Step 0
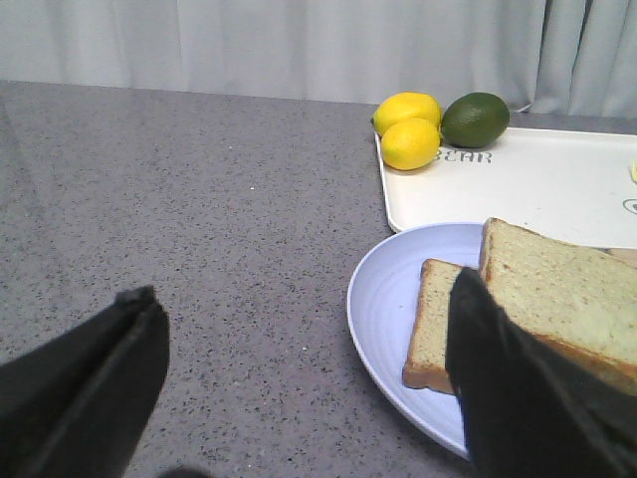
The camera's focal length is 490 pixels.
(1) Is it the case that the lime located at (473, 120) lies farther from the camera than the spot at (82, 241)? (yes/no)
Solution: Yes.
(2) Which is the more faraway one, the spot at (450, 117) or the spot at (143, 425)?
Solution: The spot at (450, 117).
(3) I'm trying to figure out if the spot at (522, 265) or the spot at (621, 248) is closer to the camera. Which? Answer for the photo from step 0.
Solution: The spot at (522, 265).
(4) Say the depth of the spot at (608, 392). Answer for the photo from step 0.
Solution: 0.07 m.
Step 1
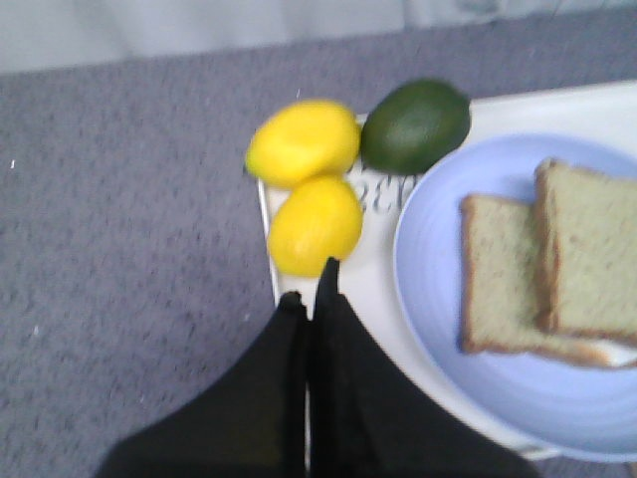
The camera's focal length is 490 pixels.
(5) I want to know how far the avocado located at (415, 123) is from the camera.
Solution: 0.33 m.
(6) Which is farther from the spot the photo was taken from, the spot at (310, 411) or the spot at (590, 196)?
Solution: The spot at (590, 196).
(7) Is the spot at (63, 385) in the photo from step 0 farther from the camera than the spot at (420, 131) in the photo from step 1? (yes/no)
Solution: No.
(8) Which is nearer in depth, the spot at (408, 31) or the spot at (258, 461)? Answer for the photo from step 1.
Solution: The spot at (258, 461).
